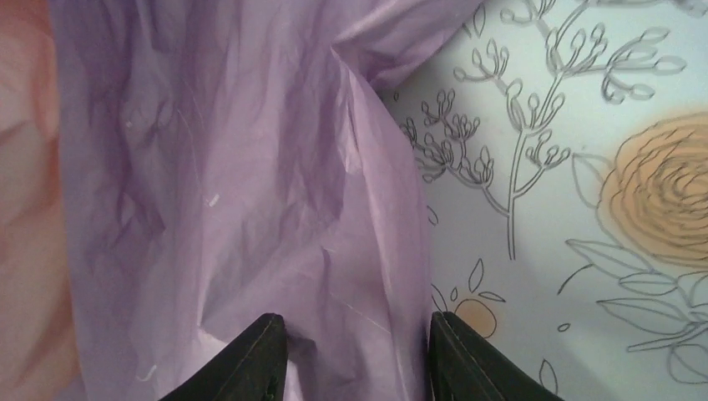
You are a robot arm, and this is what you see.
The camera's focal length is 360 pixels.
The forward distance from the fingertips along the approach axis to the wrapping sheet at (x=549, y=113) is 38 millimeters.
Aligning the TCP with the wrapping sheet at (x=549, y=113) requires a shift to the right.
